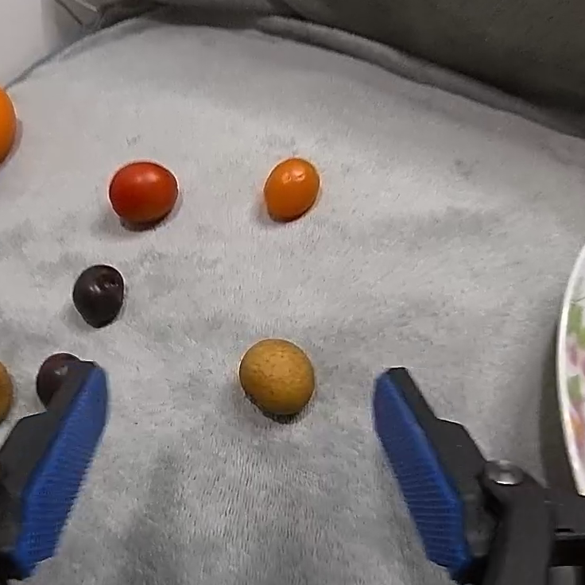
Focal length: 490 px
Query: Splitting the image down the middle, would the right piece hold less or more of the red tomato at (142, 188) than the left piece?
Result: Less.
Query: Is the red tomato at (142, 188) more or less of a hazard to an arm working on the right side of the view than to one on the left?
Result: Less.
